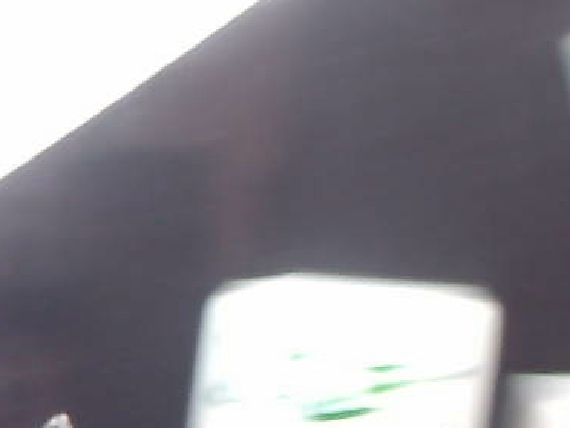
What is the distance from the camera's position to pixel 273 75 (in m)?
0.15

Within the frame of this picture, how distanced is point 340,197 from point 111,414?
7.0cm

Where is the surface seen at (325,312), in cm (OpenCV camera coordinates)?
(0.9, 2.2, 15.4)

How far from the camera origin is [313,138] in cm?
15.2

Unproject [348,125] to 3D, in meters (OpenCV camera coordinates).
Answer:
(0.014, -0.019, 0.151)

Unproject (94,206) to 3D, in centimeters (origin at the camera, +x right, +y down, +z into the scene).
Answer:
(-4.2, -0.2, 15.6)

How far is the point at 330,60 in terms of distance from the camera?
150 millimetres

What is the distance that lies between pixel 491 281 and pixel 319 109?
0.174ft

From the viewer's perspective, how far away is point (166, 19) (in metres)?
0.15

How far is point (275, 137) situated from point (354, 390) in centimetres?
5.8

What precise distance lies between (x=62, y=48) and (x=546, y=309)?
0.399 feet

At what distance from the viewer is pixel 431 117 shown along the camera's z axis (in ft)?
0.49

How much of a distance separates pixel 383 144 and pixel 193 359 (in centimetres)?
6.3

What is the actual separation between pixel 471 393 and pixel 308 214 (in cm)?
5.3

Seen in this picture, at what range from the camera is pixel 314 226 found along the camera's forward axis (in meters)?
0.15

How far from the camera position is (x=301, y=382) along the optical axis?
15.6cm

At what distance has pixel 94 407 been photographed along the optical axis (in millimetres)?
159

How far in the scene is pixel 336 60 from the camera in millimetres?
150
